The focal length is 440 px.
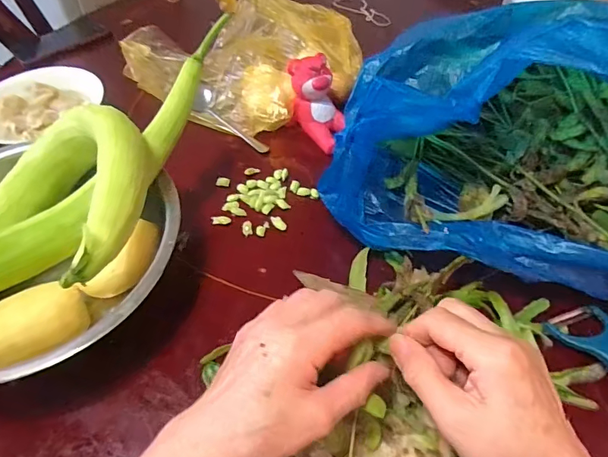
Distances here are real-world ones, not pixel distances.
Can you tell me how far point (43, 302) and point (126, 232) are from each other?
102mm

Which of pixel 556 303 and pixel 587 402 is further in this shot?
pixel 556 303

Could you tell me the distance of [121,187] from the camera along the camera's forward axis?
1.132 feet

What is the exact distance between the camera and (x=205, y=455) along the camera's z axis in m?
0.24

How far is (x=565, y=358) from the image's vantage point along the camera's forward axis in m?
0.42

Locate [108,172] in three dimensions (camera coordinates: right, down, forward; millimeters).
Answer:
(-160, -46, 348)

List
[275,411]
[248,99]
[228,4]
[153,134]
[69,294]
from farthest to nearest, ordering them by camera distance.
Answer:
[228,4] > [248,99] > [153,134] > [69,294] > [275,411]

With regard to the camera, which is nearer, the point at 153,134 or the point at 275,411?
the point at 275,411

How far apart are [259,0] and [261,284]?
46.3 centimetres

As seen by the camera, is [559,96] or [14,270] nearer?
[14,270]

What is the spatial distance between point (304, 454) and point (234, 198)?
299mm

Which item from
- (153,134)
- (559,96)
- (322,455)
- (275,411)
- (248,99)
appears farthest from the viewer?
(248,99)

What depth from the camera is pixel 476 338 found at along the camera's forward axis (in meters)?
0.26

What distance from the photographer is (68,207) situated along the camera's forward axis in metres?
0.42

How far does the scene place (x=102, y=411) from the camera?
14.81 inches

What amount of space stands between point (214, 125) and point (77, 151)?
0.710 feet

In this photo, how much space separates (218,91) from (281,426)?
20.90 inches

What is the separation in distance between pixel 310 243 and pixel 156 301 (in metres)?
0.18

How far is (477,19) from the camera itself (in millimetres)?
483

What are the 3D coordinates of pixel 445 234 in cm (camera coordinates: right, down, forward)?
(13.8, 0.5, 43.4)

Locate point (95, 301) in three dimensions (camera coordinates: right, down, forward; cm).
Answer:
(-21.5, 7.5, 43.8)

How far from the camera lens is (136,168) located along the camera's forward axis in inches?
14.19

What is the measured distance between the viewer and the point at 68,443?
35.9cm
